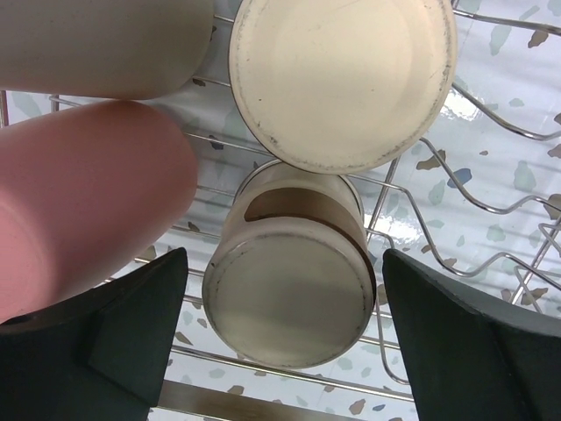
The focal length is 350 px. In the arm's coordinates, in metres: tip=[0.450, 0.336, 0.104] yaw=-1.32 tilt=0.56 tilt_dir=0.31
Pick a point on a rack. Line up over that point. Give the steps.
Rack: pixel (524, 271)
Going straight down, the gripper lands at: (284, 257)
Gap right in the image ≈ 0.169 m
Gap up in the image ≈ -0.052 m
Image right, in the arm's axes = (cos(yaw), sin(yaw)) = (cos(-1.32), sin(-1.32)) = (0.248, -0.969)
Image up, in the arm's axes = (-sin(yaw), cos(yaw)) = (0.969, 0.248)
Move = gap right × image right + gap up × image up = 0.169 × (0.248, -0.969) + (-0.052) × (0.969, 0.248) = (-0.008, -0.177) m
New position = tip + move = (0.450, 0.336) + (-0.008, -0.177) = (0.442, 0.159) m
Length of the move = √((-0.008)² + (-0.177)²) = 0.177 m
Already lined up (within 0.02 m)? 0.177 ≥ 0.02, so no
